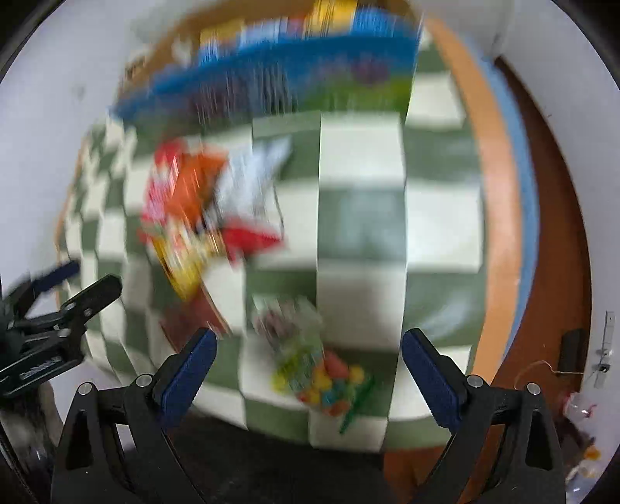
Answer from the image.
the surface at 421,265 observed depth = 19.1 cm
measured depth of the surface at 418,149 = 19.3 cm
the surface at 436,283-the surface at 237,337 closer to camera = The surface at 436,283
